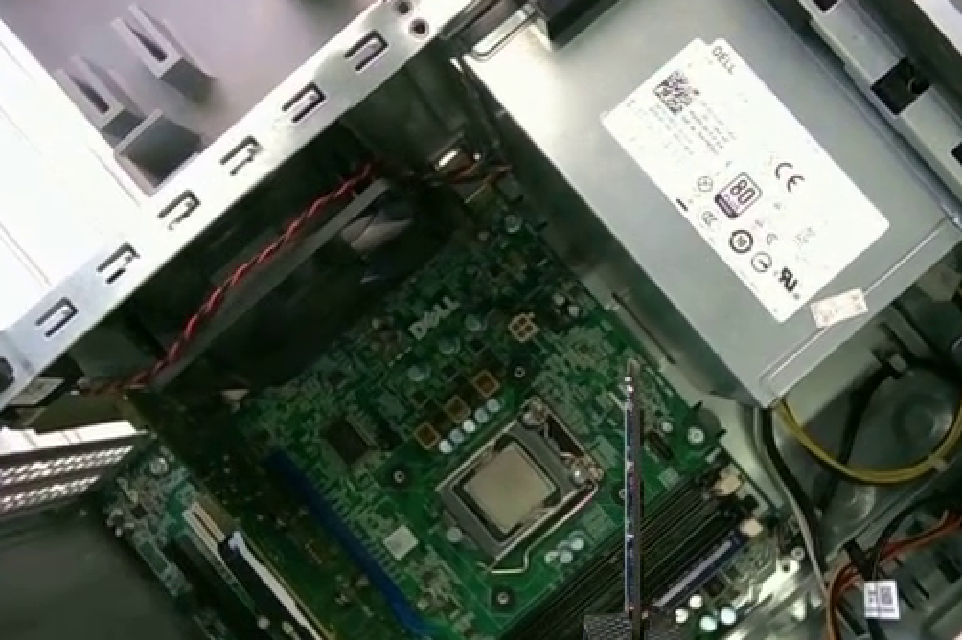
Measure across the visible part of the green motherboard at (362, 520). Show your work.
Physical size ~ 24.3 cm
Edge pixels: (199, 618), (642, 354)
Apparent size = sqrt((642 - 199)**2 + (618 - 354)**2) = 516 px
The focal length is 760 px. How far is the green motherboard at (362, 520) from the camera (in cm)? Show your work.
Depth = focal length * physical size / apparent size = 760 * 24.3 / 516 = 35.8 cm
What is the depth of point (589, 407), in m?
0.357
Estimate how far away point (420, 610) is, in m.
0.354
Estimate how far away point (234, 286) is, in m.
0.215
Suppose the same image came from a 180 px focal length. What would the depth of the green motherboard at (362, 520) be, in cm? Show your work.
Depth = focal length * physical size / apparent size = 180 * 24.3 / 516 = 8.5 cm
